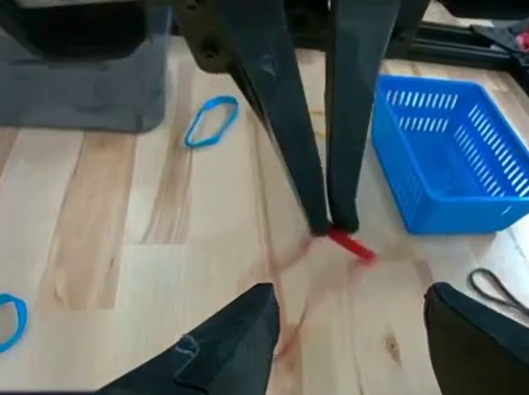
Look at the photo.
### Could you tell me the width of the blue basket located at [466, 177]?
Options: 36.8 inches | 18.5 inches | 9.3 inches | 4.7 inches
4.7 inches

